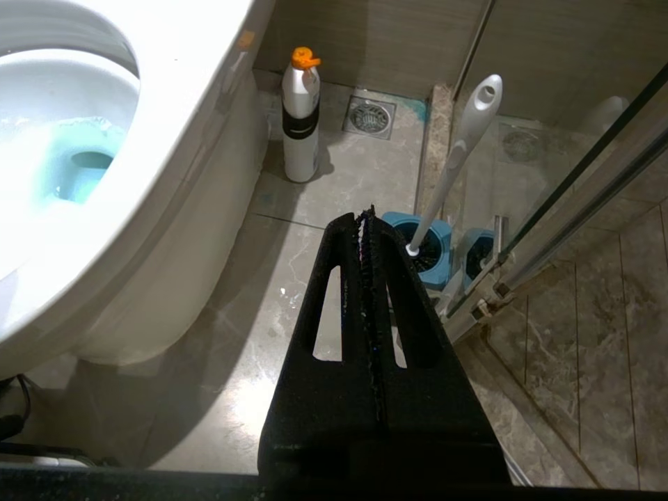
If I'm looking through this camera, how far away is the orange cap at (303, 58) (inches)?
24.6in
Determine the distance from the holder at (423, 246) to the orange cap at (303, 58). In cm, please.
31.0cm
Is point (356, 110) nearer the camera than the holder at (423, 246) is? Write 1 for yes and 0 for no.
0
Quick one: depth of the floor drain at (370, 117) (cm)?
93.3cm
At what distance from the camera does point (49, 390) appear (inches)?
25.7in
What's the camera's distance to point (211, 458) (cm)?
62.3cm
